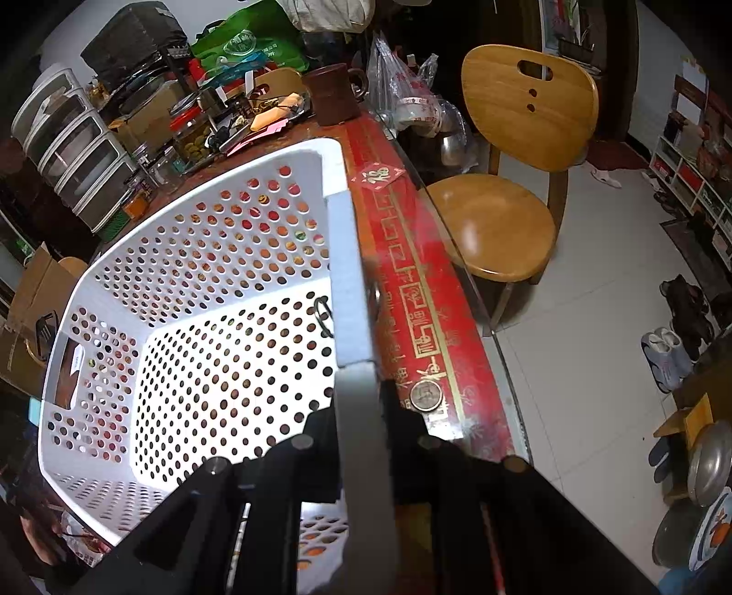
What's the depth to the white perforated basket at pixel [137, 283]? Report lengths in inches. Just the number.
8.3
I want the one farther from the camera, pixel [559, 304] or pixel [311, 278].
pixel [559, 304]
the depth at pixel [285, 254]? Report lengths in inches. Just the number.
8.2
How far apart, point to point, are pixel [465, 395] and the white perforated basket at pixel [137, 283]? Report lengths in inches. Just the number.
12.0
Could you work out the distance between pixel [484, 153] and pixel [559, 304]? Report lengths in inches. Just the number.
26.2
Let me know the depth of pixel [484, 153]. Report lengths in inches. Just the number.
33.4
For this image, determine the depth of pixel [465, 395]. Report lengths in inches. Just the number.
6.8
